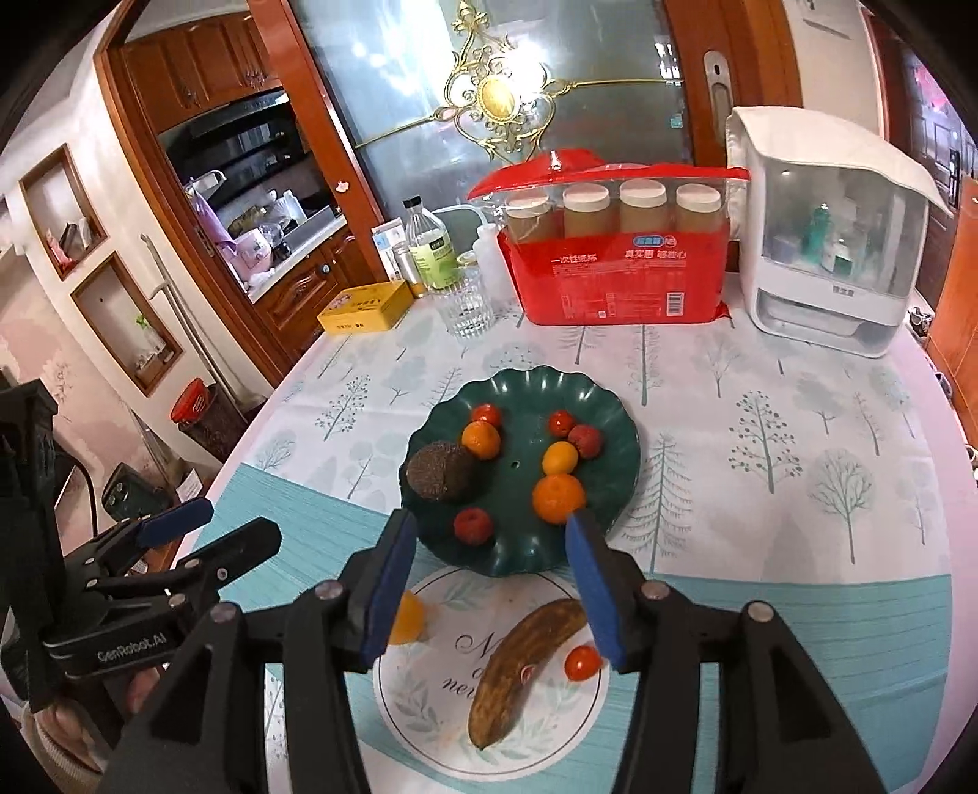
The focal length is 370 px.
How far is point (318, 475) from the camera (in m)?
0.45
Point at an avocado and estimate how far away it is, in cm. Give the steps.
Position in the image: (441, 472)
Opposite edges: (405, 464), (475, 478)
Size in pixels = √((475 - 405)² + (478 - 464)²) = 71 px
Actual size ≈ 6.9 cm
Depth = focal length × actual size / size in pixels = 370 × 6.9 / 71 = 36.0 cm
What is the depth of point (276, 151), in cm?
150.2
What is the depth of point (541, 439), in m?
0.38
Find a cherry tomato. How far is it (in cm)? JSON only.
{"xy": [581, 662], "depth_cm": 22.2}
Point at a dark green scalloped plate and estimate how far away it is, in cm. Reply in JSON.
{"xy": [611, 416], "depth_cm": 36.4}
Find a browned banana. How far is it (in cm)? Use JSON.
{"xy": [525, 659], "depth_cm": 22.9}
